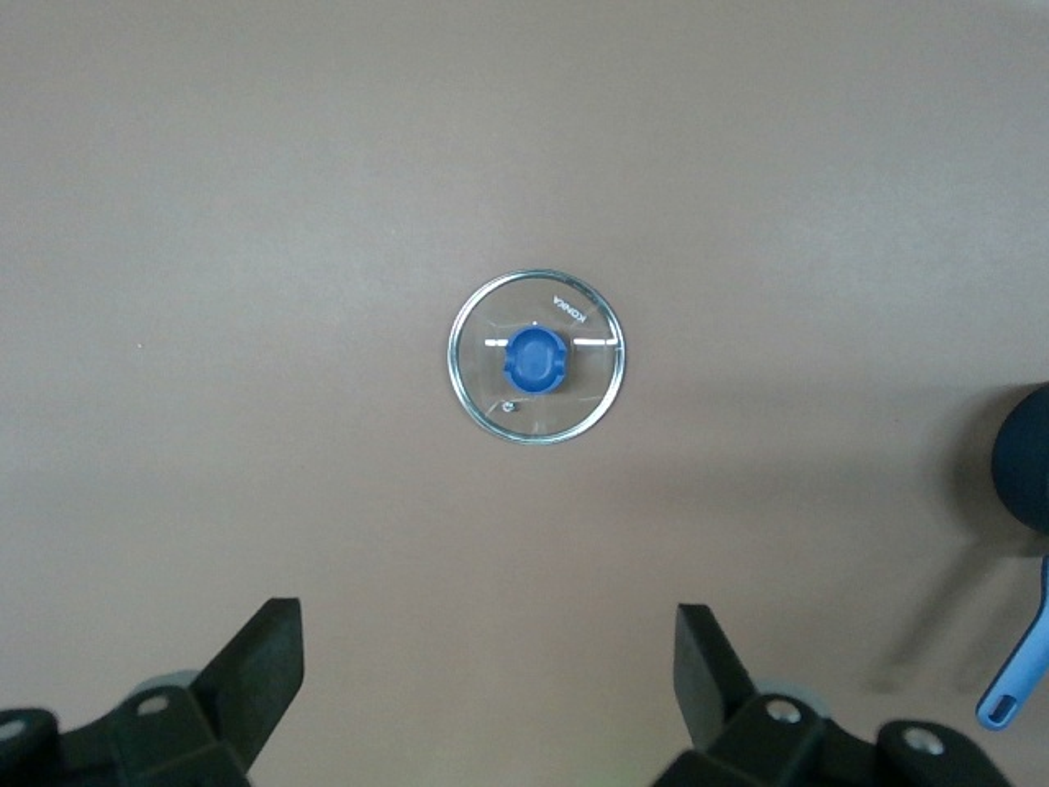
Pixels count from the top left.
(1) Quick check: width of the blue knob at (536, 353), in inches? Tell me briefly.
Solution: My estimate is 2.1 inches.
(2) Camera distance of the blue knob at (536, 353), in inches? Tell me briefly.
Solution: Close to 22.3 inches.
